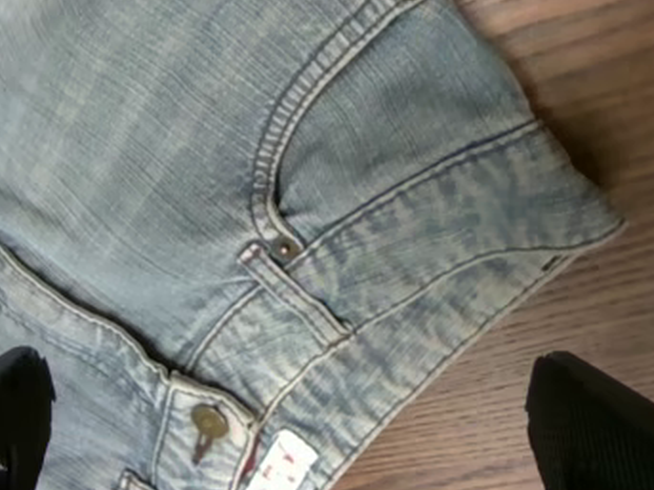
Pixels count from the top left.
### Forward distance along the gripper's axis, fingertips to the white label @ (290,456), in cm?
11.1 cm

